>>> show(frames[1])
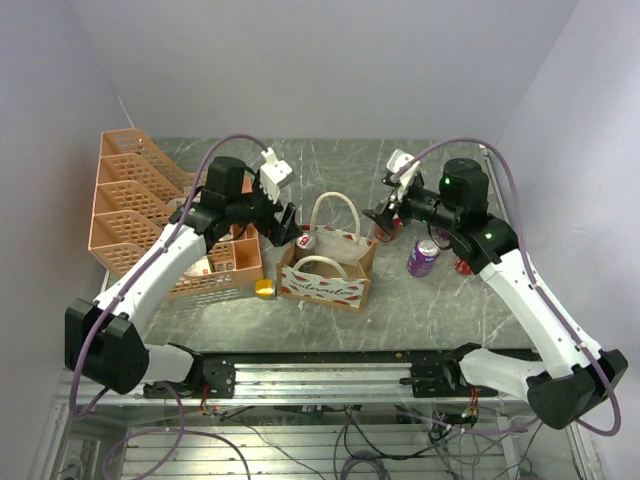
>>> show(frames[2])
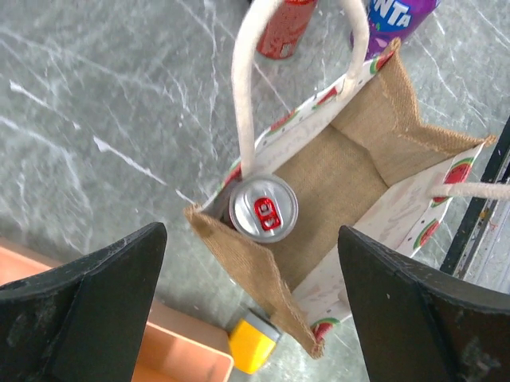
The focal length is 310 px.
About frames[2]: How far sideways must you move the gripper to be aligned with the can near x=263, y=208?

right 0.5cm

